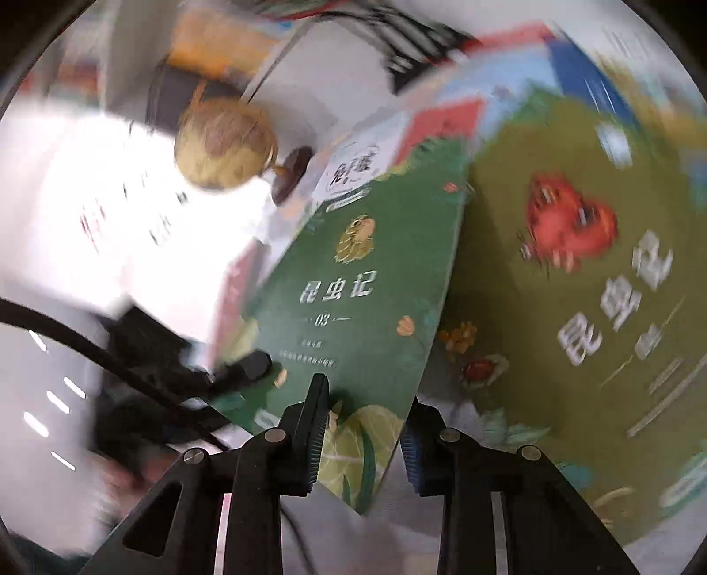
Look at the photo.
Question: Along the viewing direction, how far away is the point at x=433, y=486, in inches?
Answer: About 2.6 inches.

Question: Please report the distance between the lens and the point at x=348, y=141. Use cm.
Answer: About 35.5 centimetres.

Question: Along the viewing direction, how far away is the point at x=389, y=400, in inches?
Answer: About 4.3 inches.

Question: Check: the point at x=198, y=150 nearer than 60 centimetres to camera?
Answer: Yes.

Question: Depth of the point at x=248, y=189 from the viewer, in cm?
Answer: About 174.0 centimetres.

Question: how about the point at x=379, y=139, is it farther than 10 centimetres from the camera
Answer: Yes.

